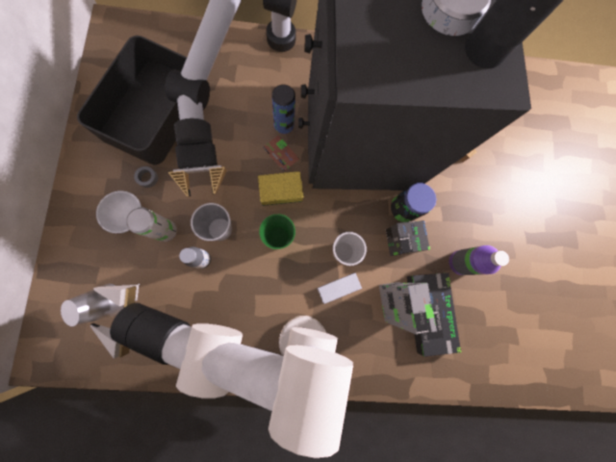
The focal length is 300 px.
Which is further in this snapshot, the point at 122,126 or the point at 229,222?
the point at 122,126

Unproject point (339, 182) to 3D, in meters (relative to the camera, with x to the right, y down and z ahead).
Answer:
(0.075, -0.117, 0.715)

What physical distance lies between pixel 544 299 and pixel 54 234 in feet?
3.98

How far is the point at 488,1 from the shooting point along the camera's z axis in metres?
0.40

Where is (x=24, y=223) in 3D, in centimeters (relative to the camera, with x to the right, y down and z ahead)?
(-61.9, -1.6, 65.0)

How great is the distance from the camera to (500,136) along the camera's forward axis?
0.83 meters

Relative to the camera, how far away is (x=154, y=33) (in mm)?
804

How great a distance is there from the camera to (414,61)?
415 mm

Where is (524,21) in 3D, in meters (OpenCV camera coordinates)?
(0.252, -0.244, 0.346)

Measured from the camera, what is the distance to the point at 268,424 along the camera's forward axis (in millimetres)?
630

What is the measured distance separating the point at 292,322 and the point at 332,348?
18.9cm

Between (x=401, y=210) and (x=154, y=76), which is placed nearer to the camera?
(x=401, y=210)

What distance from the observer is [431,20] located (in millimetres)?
415

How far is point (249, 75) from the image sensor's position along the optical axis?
31.67 inches

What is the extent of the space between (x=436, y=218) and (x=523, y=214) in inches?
9.50

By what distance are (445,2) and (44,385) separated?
101.8 cm

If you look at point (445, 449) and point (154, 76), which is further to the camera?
point (154, 76)

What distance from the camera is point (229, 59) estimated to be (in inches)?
31.81

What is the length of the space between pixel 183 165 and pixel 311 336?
0.42 meters

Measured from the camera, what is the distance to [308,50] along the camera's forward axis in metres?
0.48

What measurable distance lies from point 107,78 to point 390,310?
847 millimetres
